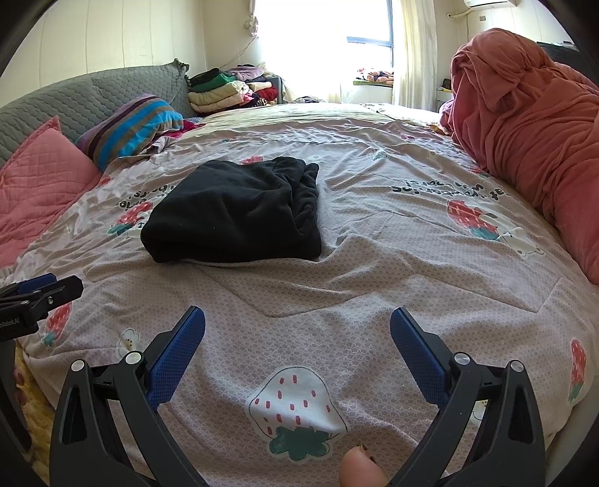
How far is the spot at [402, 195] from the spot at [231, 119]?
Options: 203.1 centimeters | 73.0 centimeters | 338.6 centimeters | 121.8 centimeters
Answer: 121.8 centimeters
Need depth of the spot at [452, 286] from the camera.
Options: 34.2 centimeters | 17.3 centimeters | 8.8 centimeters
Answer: 17.3 centimeters
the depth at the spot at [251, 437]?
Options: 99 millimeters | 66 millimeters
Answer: 99 millimeters
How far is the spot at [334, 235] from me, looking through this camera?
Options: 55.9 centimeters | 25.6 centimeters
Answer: 25.6 centimeters
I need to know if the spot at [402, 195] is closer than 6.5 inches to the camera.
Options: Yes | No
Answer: No
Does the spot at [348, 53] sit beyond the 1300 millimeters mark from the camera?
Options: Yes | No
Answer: Yes
